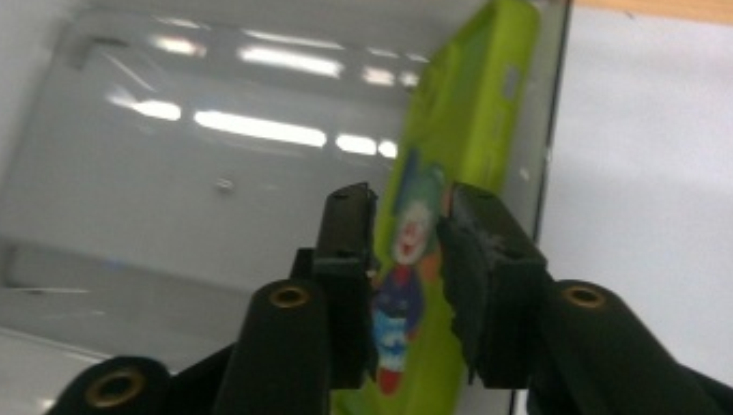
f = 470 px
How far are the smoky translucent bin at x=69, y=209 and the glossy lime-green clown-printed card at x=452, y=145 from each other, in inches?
Somewhere around 7.2 inches.
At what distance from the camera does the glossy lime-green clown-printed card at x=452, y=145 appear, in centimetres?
14.1 centimetres or so.
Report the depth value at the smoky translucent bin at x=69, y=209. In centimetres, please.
Looks like 21.8 centimetres.
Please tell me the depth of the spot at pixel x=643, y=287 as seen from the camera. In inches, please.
Roughly 7.8 inches.
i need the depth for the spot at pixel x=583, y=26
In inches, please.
Estimated at 8.7 inches.
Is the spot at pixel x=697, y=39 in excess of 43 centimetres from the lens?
Nope
